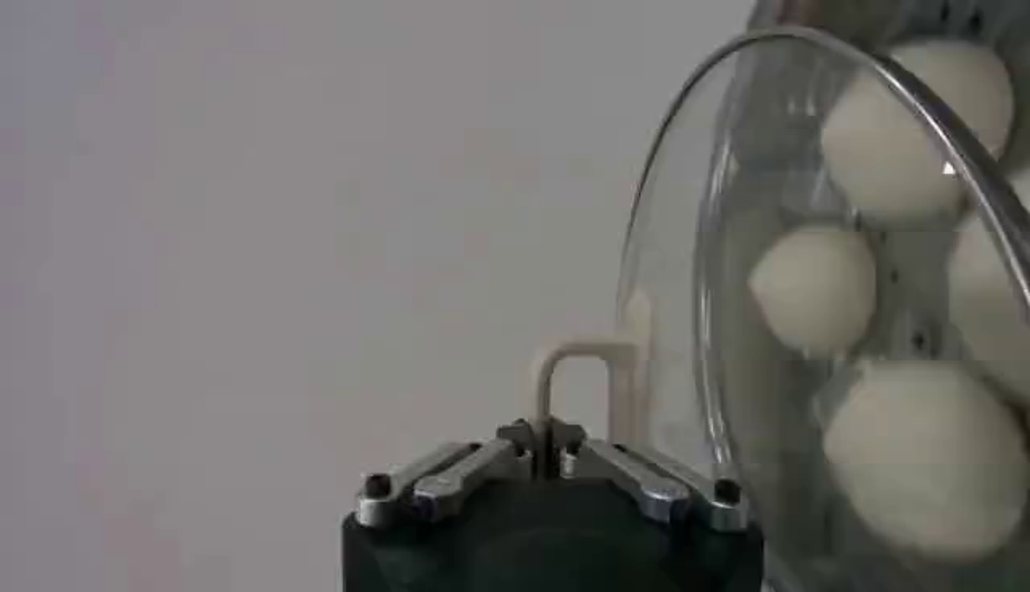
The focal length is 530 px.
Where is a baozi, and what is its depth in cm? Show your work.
Location: (818, 287)
Opposite edges: (792, 232), (850, 349)
Size in the image = √((850 − 792)² + (349 − 232)²) = 131 px
Physical size ≈ 7.3 cm
Distance from the camera = focal length × physical size ÷ size in the image = 530 × 7.3 ÷ 131 = 29.5 cm
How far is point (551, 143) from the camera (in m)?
0.53
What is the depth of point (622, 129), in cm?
52.5
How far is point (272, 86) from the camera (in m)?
0.53
